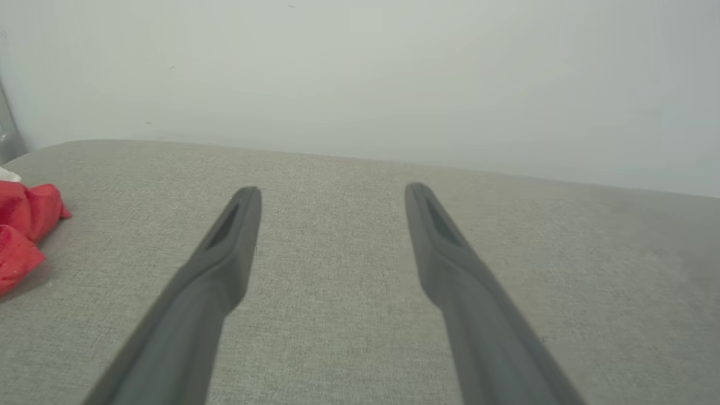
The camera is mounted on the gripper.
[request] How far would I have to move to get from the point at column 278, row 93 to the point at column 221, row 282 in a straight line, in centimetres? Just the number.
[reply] 60.1
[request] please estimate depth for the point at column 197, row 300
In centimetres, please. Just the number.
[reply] 7.1
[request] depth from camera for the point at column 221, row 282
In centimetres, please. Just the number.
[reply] 7.9
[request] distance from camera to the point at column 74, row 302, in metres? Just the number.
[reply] 0.242
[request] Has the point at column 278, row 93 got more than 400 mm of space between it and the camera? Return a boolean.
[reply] true
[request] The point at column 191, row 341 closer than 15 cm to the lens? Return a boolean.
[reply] true
